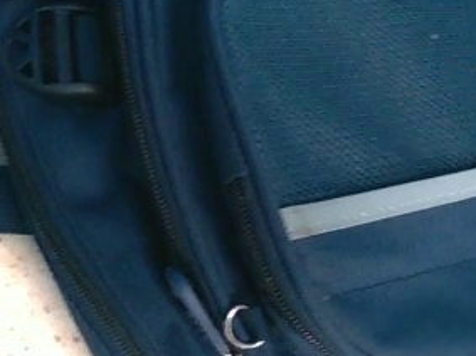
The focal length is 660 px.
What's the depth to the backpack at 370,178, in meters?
0.211 meters

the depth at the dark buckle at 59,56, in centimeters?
21.4 centimeters

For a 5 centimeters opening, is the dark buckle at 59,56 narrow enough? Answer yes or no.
yes

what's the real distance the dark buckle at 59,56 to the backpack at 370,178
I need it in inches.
4.3 inches

